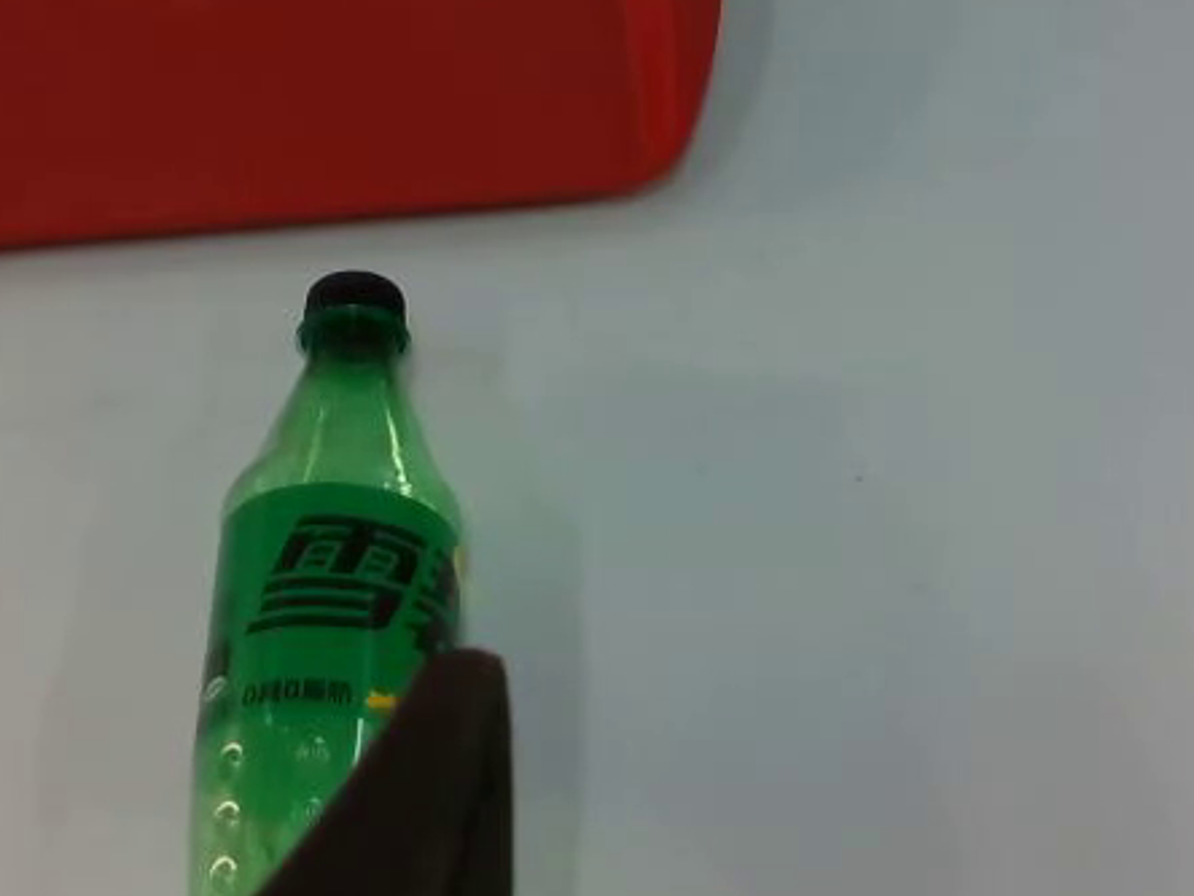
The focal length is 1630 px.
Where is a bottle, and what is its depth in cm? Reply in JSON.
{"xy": [334, 582], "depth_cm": 37.5}
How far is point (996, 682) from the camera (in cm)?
41.7
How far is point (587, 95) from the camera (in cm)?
55.8
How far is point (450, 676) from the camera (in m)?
0.110
